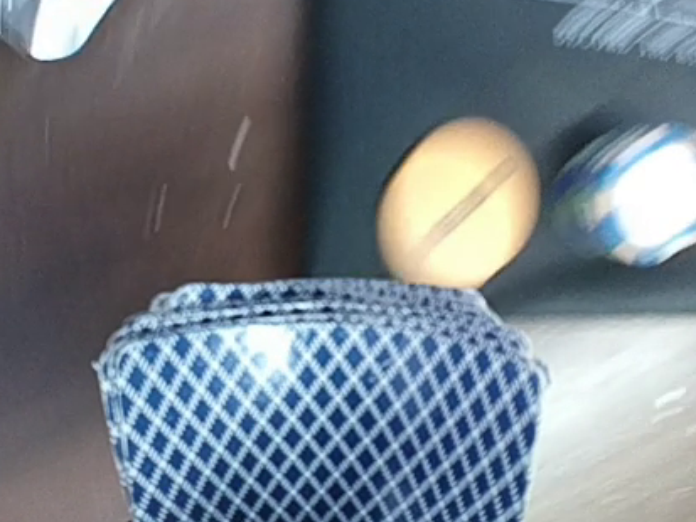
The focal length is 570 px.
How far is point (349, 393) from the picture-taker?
0.060 metres

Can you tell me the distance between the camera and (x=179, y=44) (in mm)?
182

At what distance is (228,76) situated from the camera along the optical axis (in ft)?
0.601

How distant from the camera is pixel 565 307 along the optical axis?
7.38 inches

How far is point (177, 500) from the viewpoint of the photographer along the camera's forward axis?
62mm

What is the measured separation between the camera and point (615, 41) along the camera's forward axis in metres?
0.189

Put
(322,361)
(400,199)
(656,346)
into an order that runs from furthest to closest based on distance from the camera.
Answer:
(656,346), (400,199), (322,361)

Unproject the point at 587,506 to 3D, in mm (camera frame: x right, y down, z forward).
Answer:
(94, 96, 196)

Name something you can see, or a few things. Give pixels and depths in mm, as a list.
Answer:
- orange button [459,201]: 175 mm
- striped chip [641,192]: 165 mm

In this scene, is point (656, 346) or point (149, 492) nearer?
point (149, 492)

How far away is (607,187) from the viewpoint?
0.559ft

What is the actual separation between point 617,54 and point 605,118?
0.089 ft

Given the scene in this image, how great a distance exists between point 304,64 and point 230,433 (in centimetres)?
15.2

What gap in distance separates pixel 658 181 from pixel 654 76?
55 mm

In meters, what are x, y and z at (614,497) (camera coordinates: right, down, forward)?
(0.107, 0.095, 0.197)

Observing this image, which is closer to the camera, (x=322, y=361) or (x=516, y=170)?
(x=322, y=361)

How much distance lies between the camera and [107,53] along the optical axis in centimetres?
18.0

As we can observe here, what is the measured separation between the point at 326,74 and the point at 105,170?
8.2 cm
